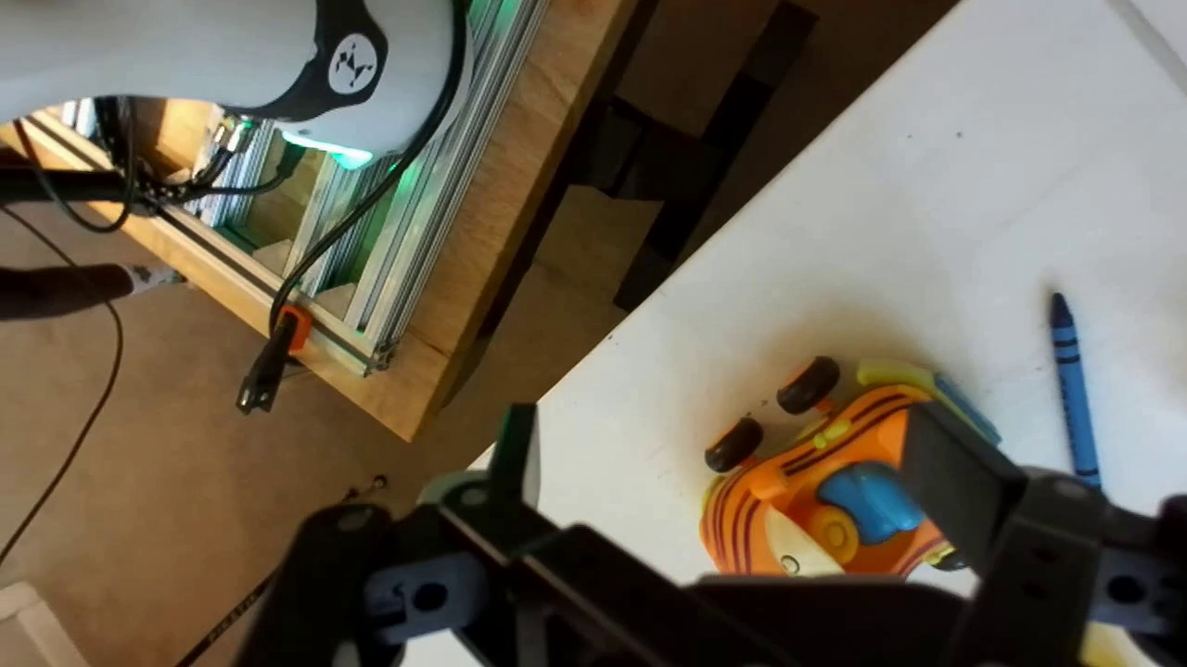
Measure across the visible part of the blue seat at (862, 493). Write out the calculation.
True size: about 3.0 cm
Edge pixels: (847, 467), (890, 537)
Size in pixels = sqrt((890 - 847)^2 + (537 - 467)^2) = 82 px
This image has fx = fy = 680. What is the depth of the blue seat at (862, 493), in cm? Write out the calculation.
Depth = focal length * true size / size in pixels = 680 * 3.0 / 82 = 24.9 cm
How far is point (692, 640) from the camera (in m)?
0.07
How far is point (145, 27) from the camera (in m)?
0.30
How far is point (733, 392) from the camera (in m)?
0.31
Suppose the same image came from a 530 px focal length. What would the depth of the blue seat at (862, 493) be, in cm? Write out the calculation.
Depth = focal length * true size / size in pixels = 530 * 3.0 / 82 = 19.4 cm
